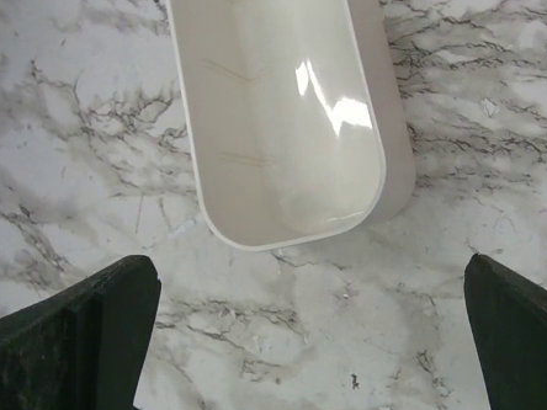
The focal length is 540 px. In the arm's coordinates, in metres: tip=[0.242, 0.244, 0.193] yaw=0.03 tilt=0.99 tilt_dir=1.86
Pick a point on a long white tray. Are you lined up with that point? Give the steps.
Long white tray: at (303, 161)
Going straight down, the gripper lands at: (432, 250)
Gap right in the image ≈ -0.080 m
Gap up in the image ≈ 0.056 m
Image right, in the arm's axes = (cos(yaw), sin(yaw)) = (cos(0.03), sin(0.03)) = (1.000, 0.030)
Image up, in the arm's axes = (-sin(yaw), cos(yaw)) = (-0.030, 1.000)
Move = gap right * image right + gap up * image up = -0.080 * (1.000, 0.030) + 0.056 * (-0.030, 1.000) = (-0.082, 0.054) m
Goal = tip + move = (0.242, 0.244) + (-0.082, 0.054) = (0.160, 0.298) m
Length of the move = sqrt((-0.082)^2 + 0.054^2) = 0.098 m
Lined up (within 0.02 m)? 0.098 >= 0.02, so no
